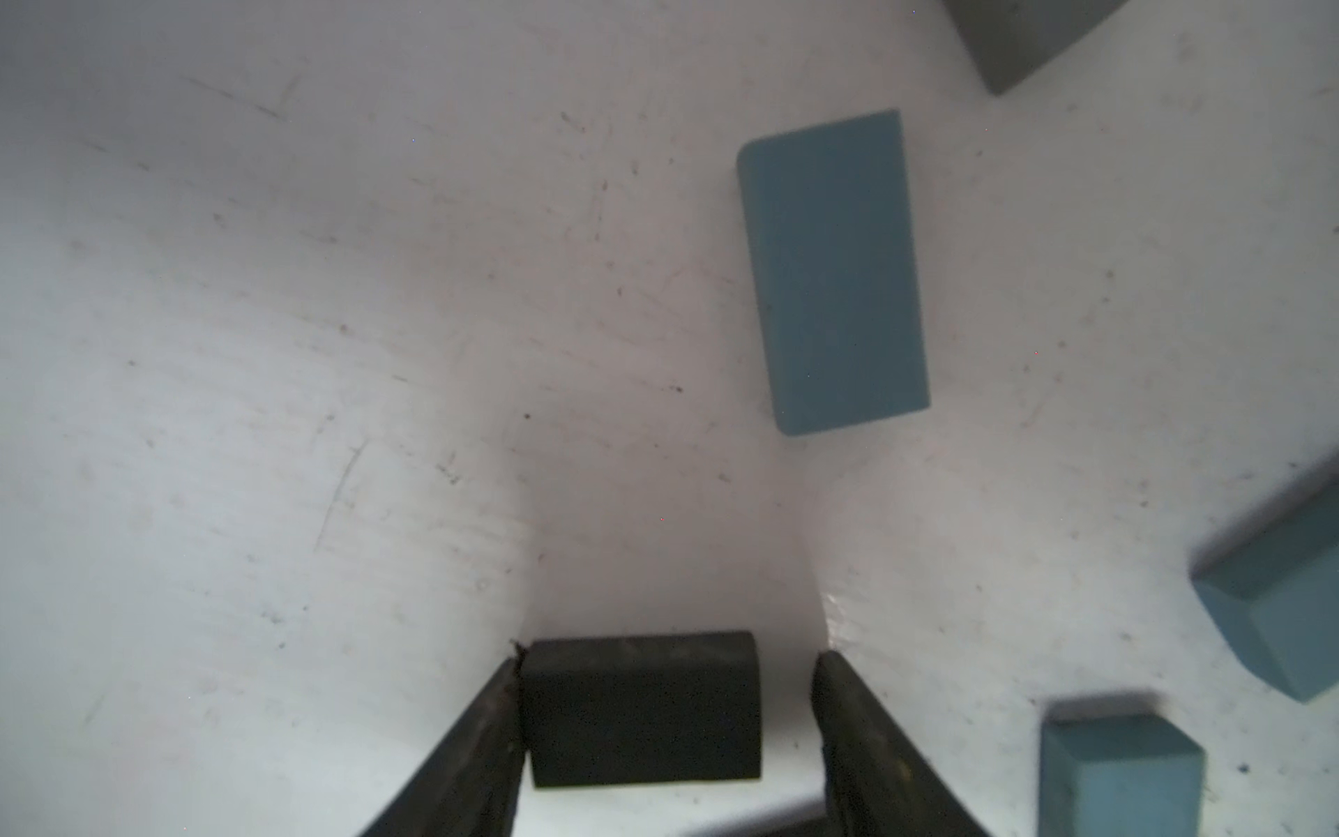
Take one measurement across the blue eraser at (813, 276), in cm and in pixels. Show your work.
Physical size ~ 2.4 cm
Edge pixels: (756, 285), (914, 262)
Size in pixels = sqrt((914 - 756)**2 + (285 - 262)**2) = 160 px
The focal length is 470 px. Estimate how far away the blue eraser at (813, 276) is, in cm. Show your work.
Depth = focal length * physical size / size in pixels = 470 * 2.4 / 160 = 7.0 cm
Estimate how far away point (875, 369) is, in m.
0.08
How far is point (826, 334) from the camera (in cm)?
7.5
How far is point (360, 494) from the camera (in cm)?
9.0
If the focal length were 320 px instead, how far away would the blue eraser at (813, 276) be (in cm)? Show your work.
Depth = focal length * physical size / size in pixels = 320 * 2.4 / 160 = 4.8 cm
